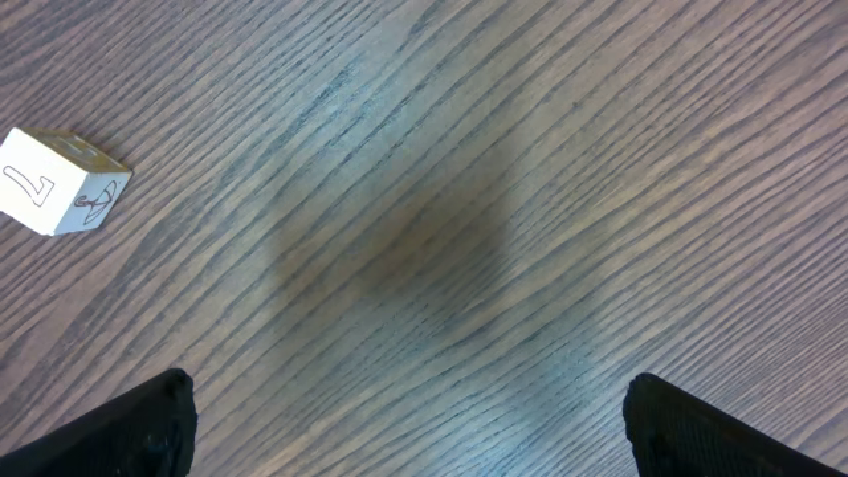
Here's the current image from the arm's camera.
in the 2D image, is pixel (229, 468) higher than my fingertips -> No.
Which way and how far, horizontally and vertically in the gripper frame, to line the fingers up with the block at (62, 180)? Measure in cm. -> Move the gripper 13.4 cm left and 2.4 cm up.
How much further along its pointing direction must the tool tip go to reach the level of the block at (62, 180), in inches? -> About 3.2 in, forward only.
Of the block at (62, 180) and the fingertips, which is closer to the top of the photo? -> The block at (62, 180) is closer to the top edge than the fingertips.
